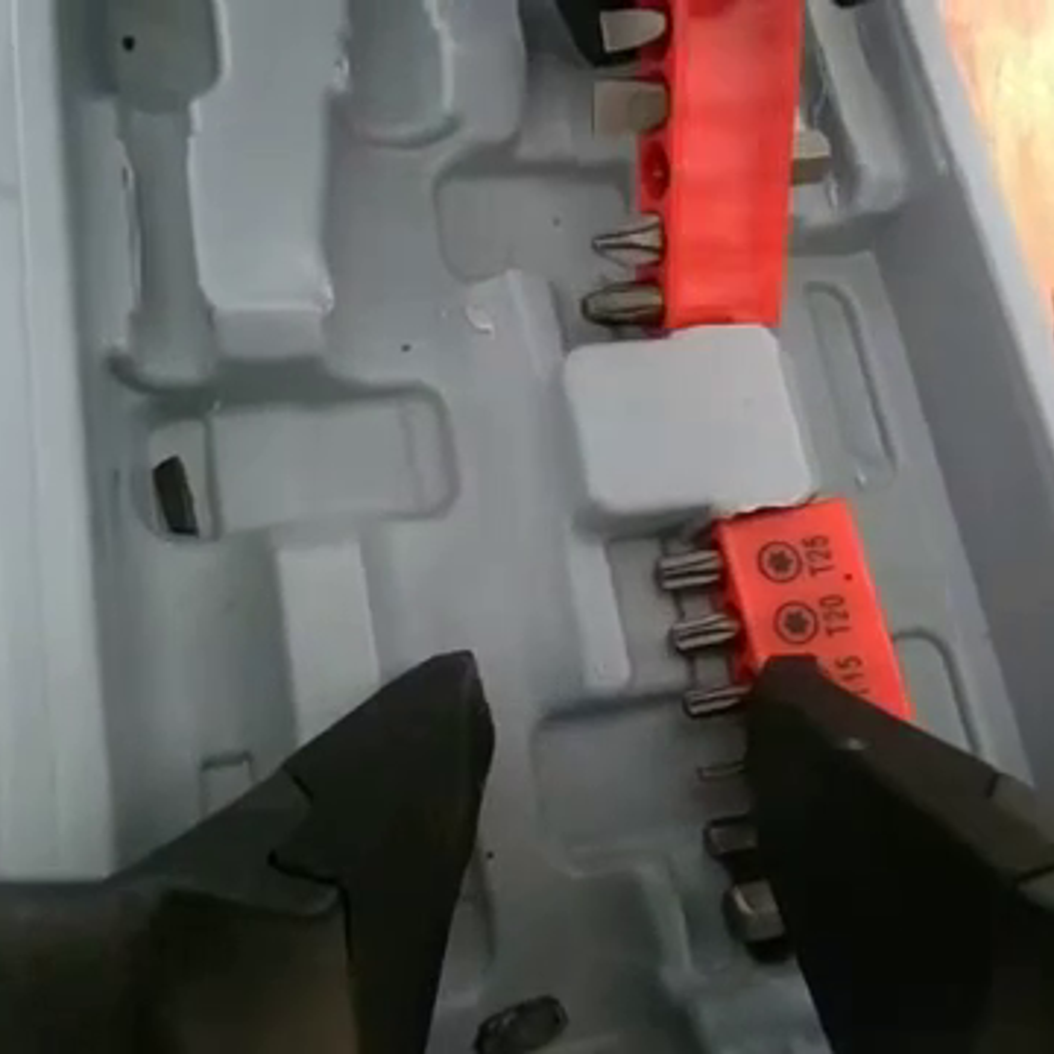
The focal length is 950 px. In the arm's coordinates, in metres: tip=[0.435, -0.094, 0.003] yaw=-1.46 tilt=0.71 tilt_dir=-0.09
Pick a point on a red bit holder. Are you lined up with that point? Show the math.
Red bit holder: at (721, 60)
Where the gripper would land, going straight down: (619, 701)
Offset right in the picture ≈ 0.008 m
Offset up in the picture ≈ 0.070 m
Picture right, in the arm's axes = (cos(yaw), sin(yaw)) = (cos(-1.46), sin(-1.46)) = (0.111, -0.994)
Picture up, in the arm's axes = (-sin(yaw), cos(yaw)) = (0.994, 0.111)
Move = offset right × picture right + offset up × picture up = 0.008 × (0.111, -0.994) + 0.070 × (0.994, 0.111) = (0.070, 0.000) m
New position = tip + move = (0.435, -0.094) + (0.070, 0.000) = (0.505, -0.094) m
Distance to move = √(0.070² + 0.000²) = 0.070 m
Lined up (within 0.02 m)? 0.070 ≥ 0.02, so no
